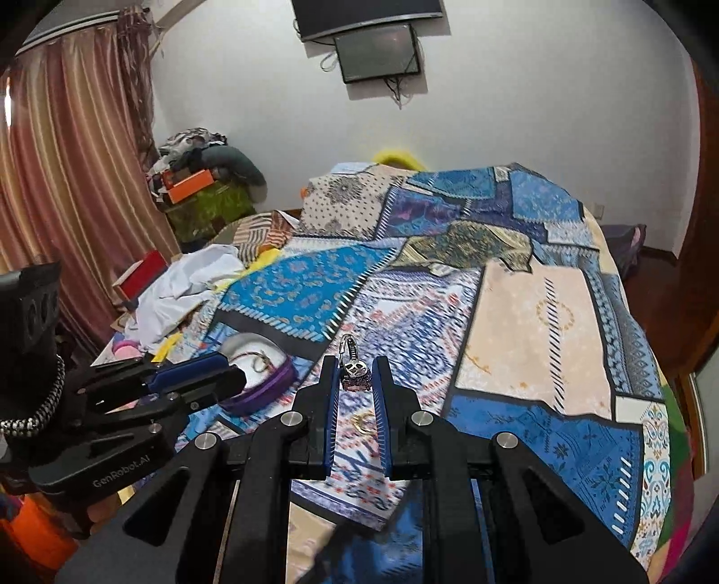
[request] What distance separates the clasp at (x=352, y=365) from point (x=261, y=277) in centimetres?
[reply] 34.9 cm.
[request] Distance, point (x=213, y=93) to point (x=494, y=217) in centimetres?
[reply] 186.0 cm.
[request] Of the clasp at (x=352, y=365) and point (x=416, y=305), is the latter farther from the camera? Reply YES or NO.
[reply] YES.
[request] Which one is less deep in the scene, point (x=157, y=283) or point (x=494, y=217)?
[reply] Point (x=494, y=217).
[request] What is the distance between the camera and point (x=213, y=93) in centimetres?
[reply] 130.6 cm.
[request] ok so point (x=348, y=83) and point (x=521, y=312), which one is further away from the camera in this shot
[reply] Point (x=348, y=83).
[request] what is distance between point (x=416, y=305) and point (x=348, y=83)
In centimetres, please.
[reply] 133.7 cm.
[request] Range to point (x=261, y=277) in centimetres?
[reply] 43.6 cm.
